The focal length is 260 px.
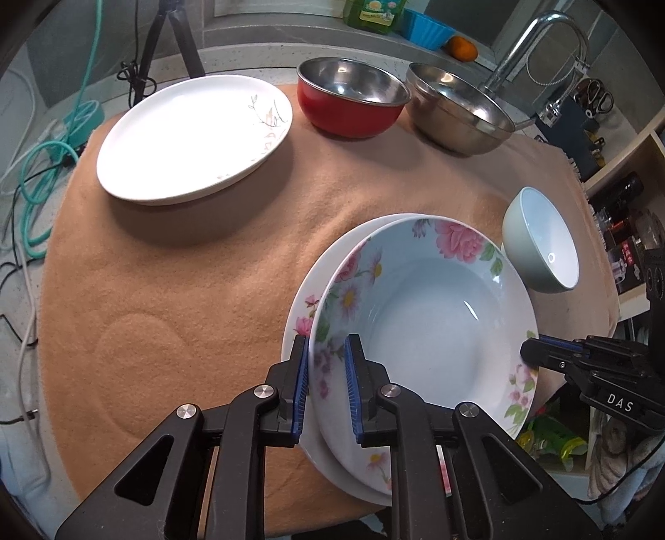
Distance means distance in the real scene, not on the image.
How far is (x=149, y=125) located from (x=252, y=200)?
0.491ft

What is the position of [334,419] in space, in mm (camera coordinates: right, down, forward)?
(3, 68, 108)

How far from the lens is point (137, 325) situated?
0.438 ft

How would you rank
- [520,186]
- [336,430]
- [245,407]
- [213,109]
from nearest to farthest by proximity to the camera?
[245,407] < [336,430] < [213,109] < [520,186]

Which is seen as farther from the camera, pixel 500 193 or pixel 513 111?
pixel 513 111

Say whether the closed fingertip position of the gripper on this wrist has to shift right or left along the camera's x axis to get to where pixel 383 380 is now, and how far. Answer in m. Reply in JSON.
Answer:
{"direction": "right", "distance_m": 0.020}

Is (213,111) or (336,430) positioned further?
(213,111)

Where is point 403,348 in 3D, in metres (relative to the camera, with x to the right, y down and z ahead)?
(0.048, 0.047, 0.155)

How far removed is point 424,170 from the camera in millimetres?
228

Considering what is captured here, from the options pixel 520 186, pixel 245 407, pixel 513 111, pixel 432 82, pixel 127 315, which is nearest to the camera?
pixel 245 407

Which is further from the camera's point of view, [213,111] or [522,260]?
[213,111]

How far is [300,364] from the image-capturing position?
99 millimetres

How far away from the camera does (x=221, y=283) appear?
0.155 metres

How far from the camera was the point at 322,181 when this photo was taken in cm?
19.6

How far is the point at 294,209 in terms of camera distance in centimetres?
18.2

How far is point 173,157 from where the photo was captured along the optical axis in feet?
0.584

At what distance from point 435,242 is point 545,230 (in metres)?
0.178

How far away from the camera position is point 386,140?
0.769 ft

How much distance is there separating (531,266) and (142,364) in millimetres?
302

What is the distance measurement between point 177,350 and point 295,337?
3.11 inches

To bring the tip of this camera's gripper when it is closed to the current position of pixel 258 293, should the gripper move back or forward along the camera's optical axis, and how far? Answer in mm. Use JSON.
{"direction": "forward", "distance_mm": 27}

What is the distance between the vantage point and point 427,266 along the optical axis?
0.163 metres

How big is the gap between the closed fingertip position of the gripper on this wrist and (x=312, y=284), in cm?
3.3

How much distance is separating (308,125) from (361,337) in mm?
202

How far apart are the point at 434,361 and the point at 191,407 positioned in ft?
0.485

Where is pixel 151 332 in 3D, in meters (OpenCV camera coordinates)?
(-0.115, 0.037, 0.135)

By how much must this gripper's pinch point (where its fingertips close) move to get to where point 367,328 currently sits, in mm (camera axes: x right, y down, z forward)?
(23, -4, 18)
